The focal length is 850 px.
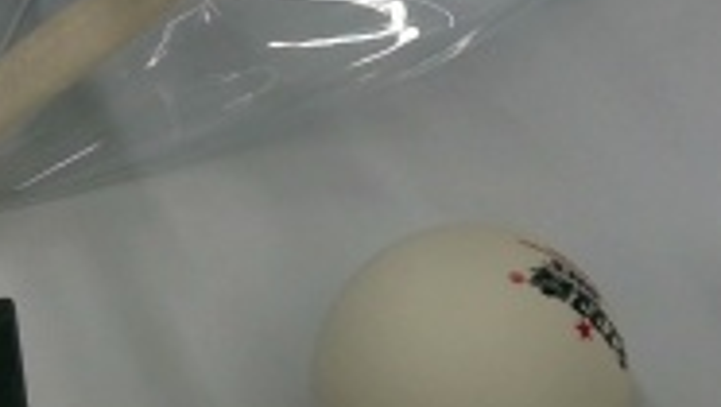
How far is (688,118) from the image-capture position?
15.5 centimetres

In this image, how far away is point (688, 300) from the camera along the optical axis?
135mm

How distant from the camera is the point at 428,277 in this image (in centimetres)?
9.7

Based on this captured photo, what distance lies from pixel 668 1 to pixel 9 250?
0.132 metres

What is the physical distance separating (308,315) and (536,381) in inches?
2.03

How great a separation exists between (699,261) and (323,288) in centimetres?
6.2

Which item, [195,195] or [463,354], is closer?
[463,354]

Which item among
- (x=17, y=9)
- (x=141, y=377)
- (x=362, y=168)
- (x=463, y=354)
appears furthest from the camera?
(x=17, y=9)

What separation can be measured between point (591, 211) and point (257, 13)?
0.075 meters

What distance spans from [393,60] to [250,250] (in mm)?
48

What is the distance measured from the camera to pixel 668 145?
152 millimetres

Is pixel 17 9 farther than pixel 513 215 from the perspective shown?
Yes

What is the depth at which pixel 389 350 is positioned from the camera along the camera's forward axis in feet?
0.314

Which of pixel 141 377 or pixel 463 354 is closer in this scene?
pixel 463 354

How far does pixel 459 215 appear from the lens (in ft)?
0.472

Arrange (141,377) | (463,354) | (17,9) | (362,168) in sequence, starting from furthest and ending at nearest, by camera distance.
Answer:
(17,9) > (362,168) > (141,377) > (463,354)

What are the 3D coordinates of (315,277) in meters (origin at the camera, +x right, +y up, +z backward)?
(-0.007, -0.012, -0.138)

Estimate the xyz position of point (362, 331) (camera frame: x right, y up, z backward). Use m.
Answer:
(0.000, -0.015, -0.099)

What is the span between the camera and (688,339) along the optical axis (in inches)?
5.19

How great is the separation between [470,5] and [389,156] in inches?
1.57

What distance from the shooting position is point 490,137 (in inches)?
6.01

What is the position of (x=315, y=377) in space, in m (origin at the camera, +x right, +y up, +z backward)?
(-0.006, -0.022, -0.105)

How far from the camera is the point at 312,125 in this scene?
0.154 m
